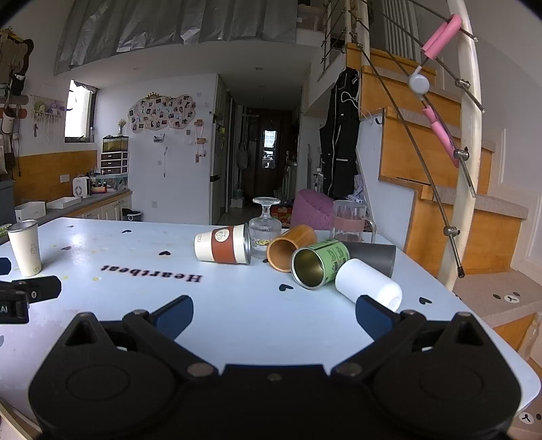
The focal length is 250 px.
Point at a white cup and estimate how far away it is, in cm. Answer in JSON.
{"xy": [368, 284], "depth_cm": 33.5}
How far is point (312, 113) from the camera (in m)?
2.30
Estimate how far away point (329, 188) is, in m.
1.26
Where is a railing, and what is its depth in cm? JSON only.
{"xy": [467, 152], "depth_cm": 39.1}
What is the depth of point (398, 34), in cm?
113.7
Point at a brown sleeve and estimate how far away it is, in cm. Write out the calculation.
Pixel: (222, 249)
Edges: (211, 246), (233, 244)
Size in pixels = sqrt((233 - 211)^2 + (246 - 244)^2) = 22 px
True size: about 4.2 cm
Depth = focal length * true size / size in pixels = 250 * 4.2 / 22 = 47.7 cm
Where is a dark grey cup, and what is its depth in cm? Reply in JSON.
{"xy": [376, 257], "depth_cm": 42.1}
